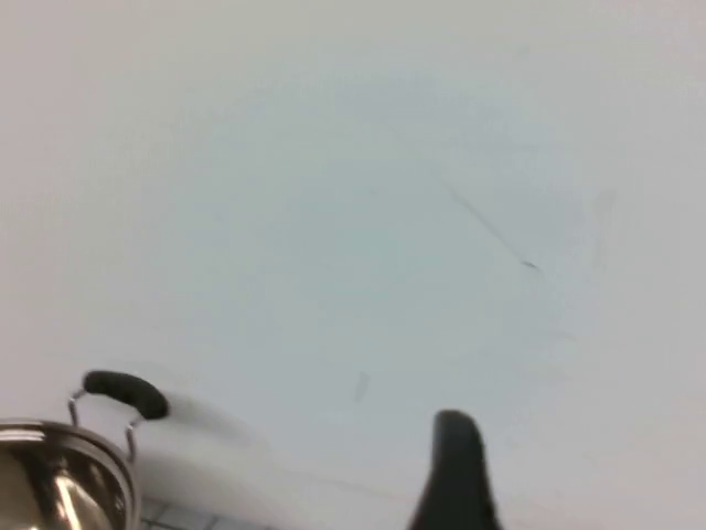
(1) Of the surface at (704, 247) and the surface at (149, 405), which one is farther from the camera?
Solution: surface at (149, 405)
(2) Can you measure the surface at (704, 247) to the surface at (149, 405)? (in m) Leave out the unit.
Solution: 0.386
(3) Please tell me the depth of the surface at (504, 506) as seen from the camera. (in m) Leave out the unit.
Solution: 0.458
(4) Could you work out the distance between the surface at (704, 342) and the surface at (704, 265)? (in m) Leave out the unit.
Solution: 0.047
(5) what is distance between the surface at (474, 452) and the surface at (504, 506)
(in m) Leave out the unit.
Solution: 0.394
(6) Would you say the surface at (474, 452) or the surface at (622, 229) is farther from the camera?
Solution: surface at (622, 229)
